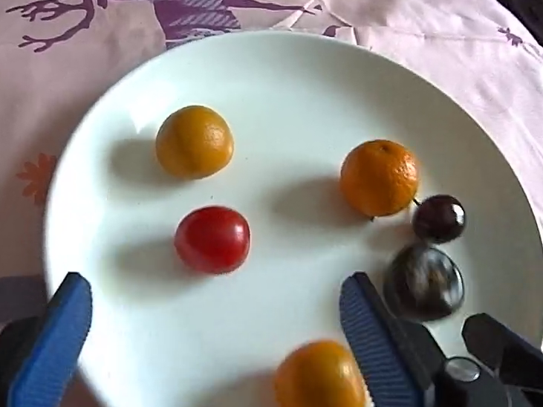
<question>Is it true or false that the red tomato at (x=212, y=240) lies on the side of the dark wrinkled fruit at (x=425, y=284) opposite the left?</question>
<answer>false</answer>
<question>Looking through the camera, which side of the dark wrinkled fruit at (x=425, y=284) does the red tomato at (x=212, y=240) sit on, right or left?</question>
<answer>left</answer>
